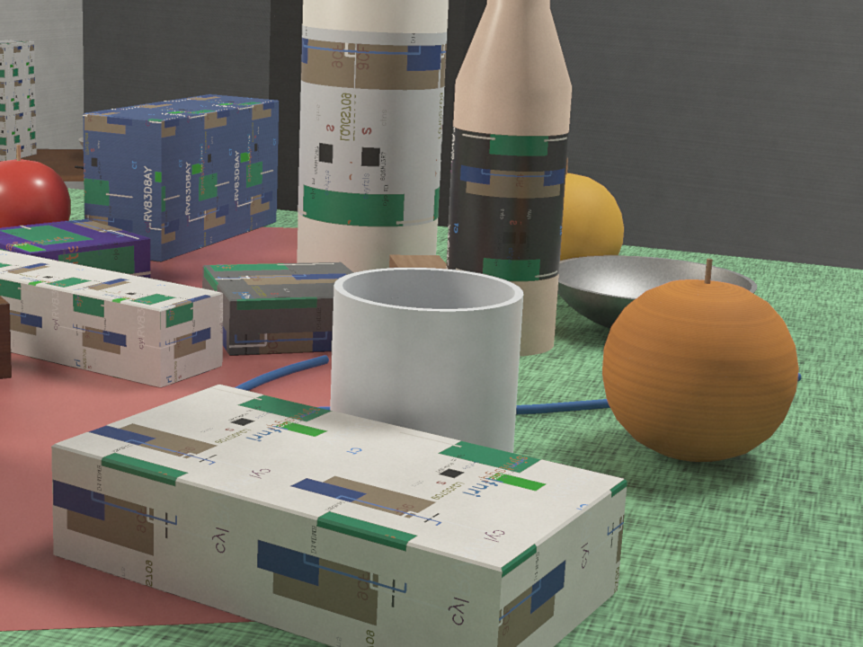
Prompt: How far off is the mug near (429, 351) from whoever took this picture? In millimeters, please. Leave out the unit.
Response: 509

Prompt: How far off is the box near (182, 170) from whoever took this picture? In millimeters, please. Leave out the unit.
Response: 942

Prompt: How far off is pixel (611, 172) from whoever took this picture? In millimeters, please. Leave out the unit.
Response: 3343

